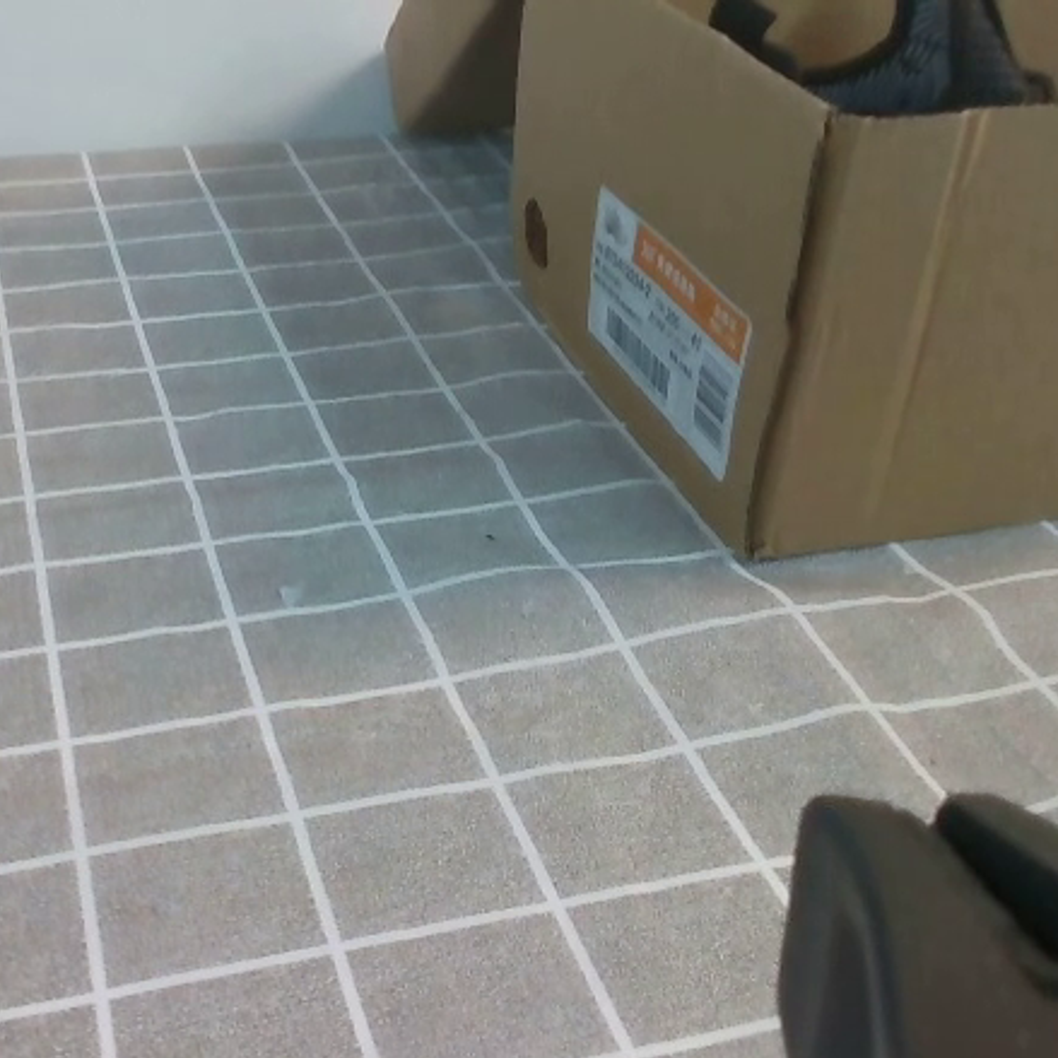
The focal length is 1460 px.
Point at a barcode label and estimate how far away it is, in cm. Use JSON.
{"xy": [709, 415], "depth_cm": 42.5}
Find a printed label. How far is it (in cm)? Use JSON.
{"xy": [661, 319], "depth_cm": 44.6}
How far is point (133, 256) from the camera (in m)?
0.598
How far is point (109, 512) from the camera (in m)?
0.440
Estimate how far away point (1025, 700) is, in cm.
36.7
